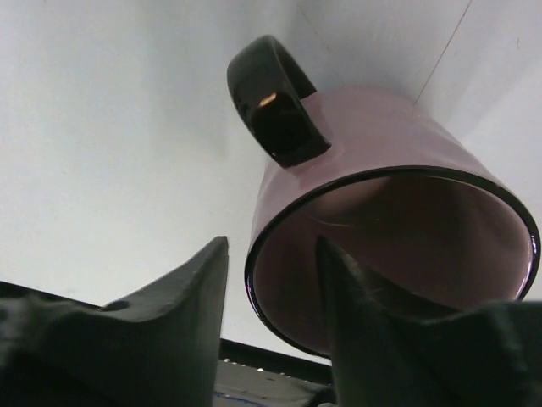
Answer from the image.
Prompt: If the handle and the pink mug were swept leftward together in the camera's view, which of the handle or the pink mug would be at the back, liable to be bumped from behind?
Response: The pink mug.

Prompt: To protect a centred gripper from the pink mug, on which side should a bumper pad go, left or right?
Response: Right.

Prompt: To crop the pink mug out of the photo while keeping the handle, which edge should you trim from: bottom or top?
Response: Bottom.

